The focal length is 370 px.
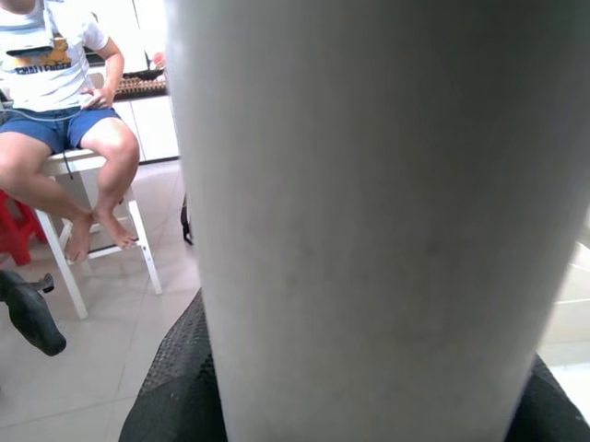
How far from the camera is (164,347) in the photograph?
0.07m

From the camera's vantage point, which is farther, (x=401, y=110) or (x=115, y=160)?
(x=115, y=160)

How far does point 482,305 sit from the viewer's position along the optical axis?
0.05 metres

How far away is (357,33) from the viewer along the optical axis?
44 millimetres

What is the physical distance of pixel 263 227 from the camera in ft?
0.18

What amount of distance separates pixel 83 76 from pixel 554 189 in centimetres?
154.0

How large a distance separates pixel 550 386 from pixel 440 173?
4.8 centimetres

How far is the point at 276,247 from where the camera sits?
0.177 ft

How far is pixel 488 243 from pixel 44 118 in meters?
1.49

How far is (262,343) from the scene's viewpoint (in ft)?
0.20

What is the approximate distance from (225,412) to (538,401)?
54mm

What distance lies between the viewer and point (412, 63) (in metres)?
0.04

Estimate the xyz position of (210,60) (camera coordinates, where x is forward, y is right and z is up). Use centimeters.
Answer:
(4.9, -1.1, 2.1)

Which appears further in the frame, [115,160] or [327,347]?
[115,160]

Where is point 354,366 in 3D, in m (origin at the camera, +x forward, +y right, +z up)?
(0.058, 0.009, -0.023)

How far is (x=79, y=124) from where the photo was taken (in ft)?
4.02

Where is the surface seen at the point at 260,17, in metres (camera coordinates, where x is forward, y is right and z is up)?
(0.046, -0.004, 0.025)

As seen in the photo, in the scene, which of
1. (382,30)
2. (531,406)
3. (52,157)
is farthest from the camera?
(52,157)

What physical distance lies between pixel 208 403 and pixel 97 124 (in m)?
1.36

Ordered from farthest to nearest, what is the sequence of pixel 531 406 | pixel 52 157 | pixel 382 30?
pixel 52 157
pixel 531 406
pixel 382 30

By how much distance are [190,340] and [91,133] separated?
134.5 cm

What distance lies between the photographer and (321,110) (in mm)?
46
